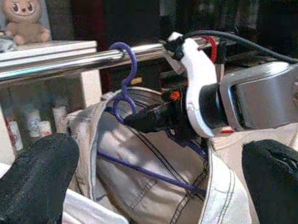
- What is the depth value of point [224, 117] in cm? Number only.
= 26.1
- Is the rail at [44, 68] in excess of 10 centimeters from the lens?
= Yes.
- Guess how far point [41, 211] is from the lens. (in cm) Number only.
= 6.8
